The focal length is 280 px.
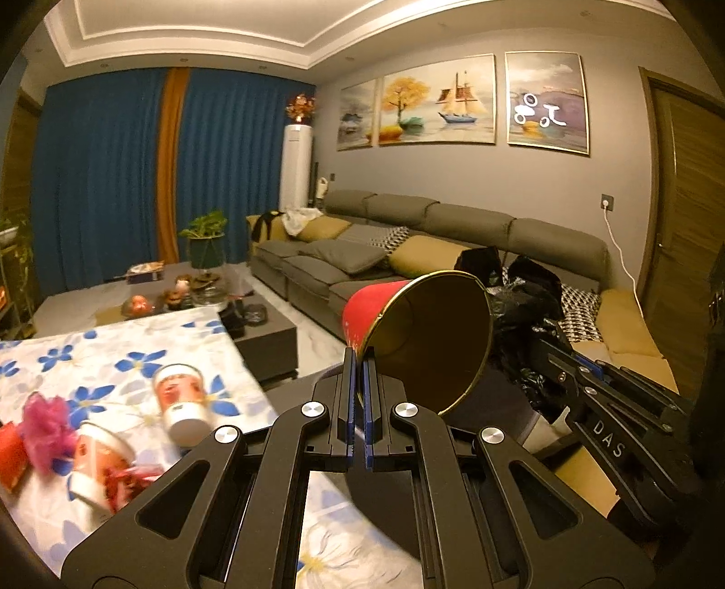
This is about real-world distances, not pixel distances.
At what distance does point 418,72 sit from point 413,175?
1022 mm

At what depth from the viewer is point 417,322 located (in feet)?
0.560

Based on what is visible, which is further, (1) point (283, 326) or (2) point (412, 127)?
(2) point (412, 127)

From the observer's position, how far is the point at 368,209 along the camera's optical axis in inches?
93.64

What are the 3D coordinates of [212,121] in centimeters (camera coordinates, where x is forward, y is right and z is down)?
(236.5, -172.3, -197.6)

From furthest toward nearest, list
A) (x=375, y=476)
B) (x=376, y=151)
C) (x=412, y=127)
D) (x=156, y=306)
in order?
(x=376, y=151), (x=412, y=127), (x=156, y=306), (x=375, y=476)

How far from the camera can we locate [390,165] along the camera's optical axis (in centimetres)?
236.4

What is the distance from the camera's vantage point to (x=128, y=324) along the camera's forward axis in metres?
0.427

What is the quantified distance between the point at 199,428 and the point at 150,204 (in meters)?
3.180

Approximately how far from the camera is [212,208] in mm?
2796

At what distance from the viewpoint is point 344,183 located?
2.896 m

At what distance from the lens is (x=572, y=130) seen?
44.48 inches

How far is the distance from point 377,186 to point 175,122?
240.5 centimetres

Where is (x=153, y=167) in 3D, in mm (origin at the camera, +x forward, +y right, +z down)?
(2139, -2274, -1369)

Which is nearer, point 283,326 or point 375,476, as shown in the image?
point 375,476

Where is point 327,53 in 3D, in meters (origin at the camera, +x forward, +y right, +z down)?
(2.127, -0.377, -2.600)

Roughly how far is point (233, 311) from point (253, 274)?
1892 millimetres

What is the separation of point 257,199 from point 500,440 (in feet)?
11.648

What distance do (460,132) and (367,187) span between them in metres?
1.141

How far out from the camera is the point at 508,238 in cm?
149.9

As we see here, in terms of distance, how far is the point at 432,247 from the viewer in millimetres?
1688

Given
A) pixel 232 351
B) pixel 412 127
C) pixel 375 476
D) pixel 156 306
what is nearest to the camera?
pixel 375 476

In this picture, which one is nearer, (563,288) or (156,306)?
(156,306)
